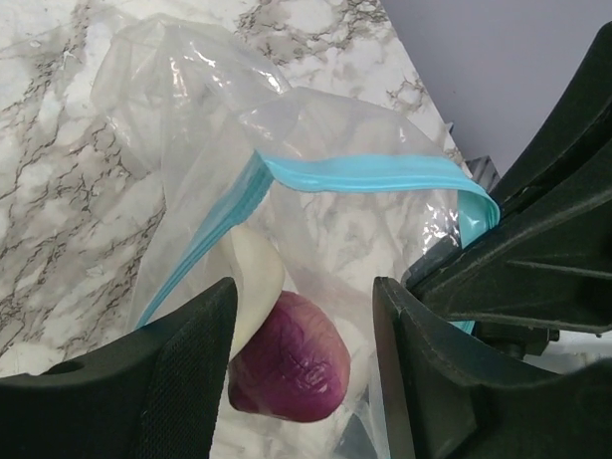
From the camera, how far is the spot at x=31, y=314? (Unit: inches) 10.7 in
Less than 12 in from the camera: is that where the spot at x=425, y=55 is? nope
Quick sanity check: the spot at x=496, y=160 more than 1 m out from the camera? nope
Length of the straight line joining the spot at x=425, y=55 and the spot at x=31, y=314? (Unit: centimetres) 59.6 cm
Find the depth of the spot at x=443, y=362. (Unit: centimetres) 7.4 cm
